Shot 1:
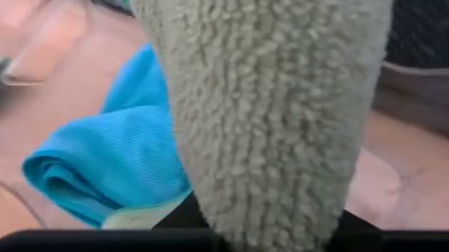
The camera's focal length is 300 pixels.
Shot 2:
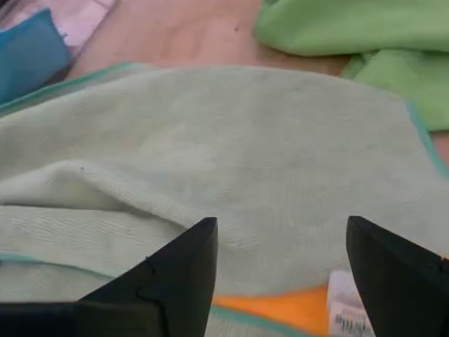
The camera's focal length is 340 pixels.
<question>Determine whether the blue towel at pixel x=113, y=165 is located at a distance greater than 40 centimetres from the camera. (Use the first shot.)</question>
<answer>No.</answer>
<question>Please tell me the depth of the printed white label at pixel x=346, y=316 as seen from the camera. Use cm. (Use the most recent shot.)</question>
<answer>16.9 centimetres.</answer>
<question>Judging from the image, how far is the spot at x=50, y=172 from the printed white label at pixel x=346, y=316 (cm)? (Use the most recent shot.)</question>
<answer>21.9 centimetres.</answer>
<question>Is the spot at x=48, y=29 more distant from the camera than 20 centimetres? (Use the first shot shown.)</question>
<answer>Yes.</answer>
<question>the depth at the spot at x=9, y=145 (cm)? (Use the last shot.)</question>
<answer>29.8 centimetres.</answer>
